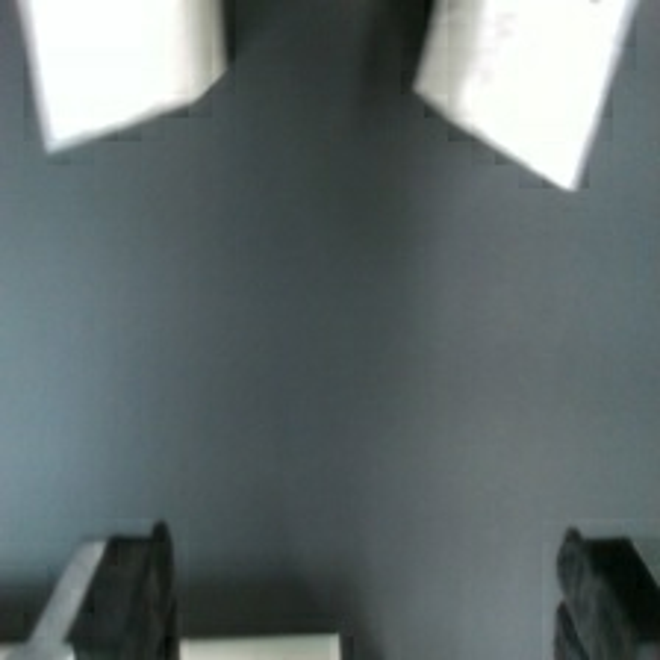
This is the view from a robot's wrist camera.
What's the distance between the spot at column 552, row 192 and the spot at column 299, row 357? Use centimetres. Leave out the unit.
7.8
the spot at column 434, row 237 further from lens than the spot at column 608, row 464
nope
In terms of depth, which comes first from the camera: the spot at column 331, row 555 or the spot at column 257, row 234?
spot at column 257, row 234
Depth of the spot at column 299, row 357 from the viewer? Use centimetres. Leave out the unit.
14.0
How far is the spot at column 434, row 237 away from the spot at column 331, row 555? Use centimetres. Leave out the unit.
6.8
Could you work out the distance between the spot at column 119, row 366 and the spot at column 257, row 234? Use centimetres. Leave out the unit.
4.7
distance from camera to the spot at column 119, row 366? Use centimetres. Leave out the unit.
13.7
